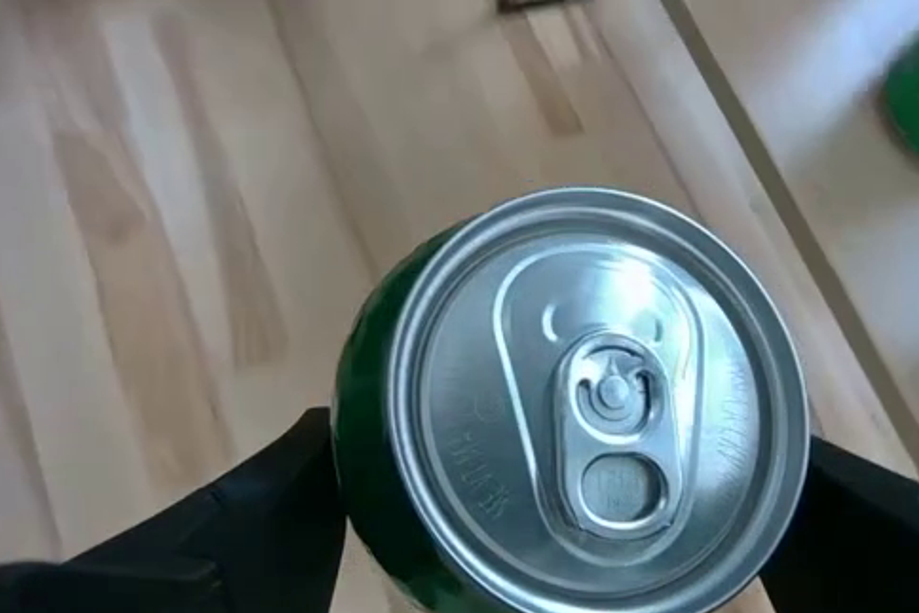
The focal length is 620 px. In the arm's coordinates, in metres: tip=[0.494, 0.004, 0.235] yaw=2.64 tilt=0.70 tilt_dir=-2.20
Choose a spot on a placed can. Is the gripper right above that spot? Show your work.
Placed can: pixel (572, 433)
Spot straight below the gripper: (558, 439)
Offset right in the image ≈ -0.007 m (measured in the arm's xy plane; from this camera angle, the point appears right of the landing spot)
Offset up in the image ≈ -0.006 m
Image right, in the arm's axes = (cos(yaw), sin(yaw)) = (cos(2.64), sin(2.64)) = (-0.877, 0.481)
Image up, in the arm's axes = (-sin(yaw), cos(yaw)) = (-0.481, -0.877)
Move = offset right × image right + offset up × image up = -0.007 × (-0.877, 0.481) + (-0.006) × (-0.481, -0.877) = (0.009, 0.002) m
New position = tip + move = (0.494, 0.004) + (0.009, 0.002) = (0.503, 0.006) m
Length of the move = √(0.009² + 0.002²) = 0.009 m
Lined up (within 0.02 m)? 0.009 < 0.02, so yes
